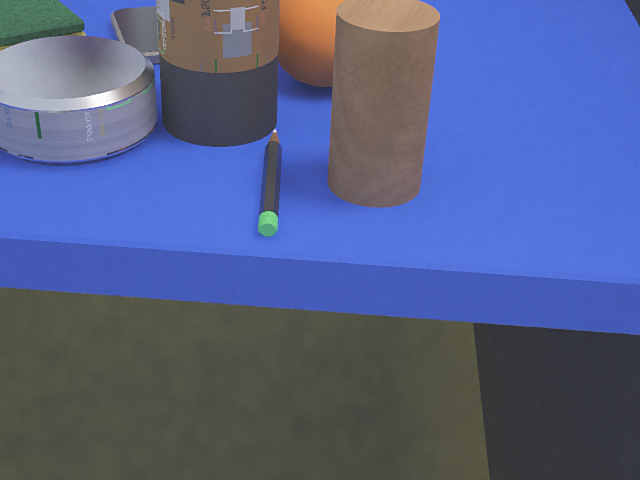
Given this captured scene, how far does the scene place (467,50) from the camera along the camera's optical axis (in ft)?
1.958

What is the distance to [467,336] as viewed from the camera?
1841 millimetres

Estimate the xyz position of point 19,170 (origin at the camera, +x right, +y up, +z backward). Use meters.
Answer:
(-0.142, 0.033, -0.450)

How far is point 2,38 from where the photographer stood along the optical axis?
49.5cm

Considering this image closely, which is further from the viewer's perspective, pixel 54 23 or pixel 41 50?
pixel 54 23

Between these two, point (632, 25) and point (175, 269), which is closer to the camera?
point (175, 269)

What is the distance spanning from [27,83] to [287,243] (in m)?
0.150

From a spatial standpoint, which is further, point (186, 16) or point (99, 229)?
point (186, 16)

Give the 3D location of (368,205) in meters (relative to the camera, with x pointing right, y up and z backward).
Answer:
(0.022, 0.016, -0.435)

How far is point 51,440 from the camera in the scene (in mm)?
1569

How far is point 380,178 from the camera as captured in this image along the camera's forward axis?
16.81 inches

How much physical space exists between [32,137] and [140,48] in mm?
134

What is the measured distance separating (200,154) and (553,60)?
24.5 cm

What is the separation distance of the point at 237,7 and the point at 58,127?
0.326 ft

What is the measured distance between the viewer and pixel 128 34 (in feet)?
1.882

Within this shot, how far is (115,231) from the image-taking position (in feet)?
1.346

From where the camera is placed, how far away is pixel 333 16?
503mm
